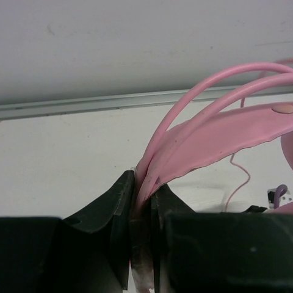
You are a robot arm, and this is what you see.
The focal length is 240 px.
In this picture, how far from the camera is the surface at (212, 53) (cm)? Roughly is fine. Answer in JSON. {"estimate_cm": 64}
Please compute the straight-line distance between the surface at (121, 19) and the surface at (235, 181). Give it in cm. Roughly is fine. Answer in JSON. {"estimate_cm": 48}
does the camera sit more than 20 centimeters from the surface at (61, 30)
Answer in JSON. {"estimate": true}
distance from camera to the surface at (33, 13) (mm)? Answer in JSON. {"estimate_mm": 456}
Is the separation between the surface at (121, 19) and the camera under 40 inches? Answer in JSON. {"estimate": true}
